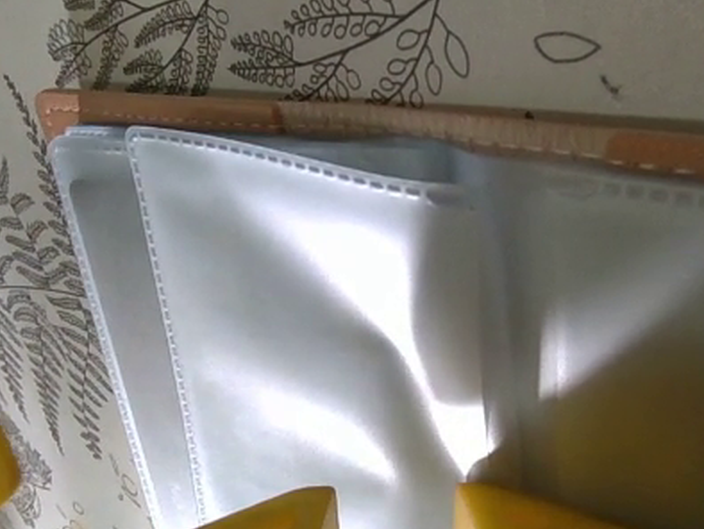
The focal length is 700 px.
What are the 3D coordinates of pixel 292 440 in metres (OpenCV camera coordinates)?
(-0.009, 0.027, 0.108)

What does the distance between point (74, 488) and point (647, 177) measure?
19.8cm

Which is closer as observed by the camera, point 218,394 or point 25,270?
point 218,394

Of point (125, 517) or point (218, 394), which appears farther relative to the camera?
point (125, 517)

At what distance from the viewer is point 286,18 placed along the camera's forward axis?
0.290ft

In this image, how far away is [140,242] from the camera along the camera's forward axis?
0.115m

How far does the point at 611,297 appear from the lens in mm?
68

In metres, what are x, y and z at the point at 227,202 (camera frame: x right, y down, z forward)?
(-0.017, -0.008, 0.096)

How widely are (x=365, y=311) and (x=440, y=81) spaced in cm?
2.9

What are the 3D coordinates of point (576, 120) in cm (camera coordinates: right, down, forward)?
(2.3, -1.4, 6.9)

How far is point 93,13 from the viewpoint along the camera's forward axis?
0.114 metres

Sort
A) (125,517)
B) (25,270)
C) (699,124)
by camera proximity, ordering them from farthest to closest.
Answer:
(125,517) > (25,270) > (699,124)

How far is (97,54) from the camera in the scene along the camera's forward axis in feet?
0.387

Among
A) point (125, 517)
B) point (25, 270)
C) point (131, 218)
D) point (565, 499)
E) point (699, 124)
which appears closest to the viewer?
point (699, 124)

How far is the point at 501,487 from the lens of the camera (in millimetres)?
88

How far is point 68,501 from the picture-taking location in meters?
0.218

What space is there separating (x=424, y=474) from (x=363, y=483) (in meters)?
0.012

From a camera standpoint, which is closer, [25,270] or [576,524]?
[576,524]

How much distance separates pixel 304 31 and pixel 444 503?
6.4cm

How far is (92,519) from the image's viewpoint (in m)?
0.210

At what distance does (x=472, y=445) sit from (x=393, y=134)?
0.130 feet

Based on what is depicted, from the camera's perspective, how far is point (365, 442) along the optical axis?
0.097 meters
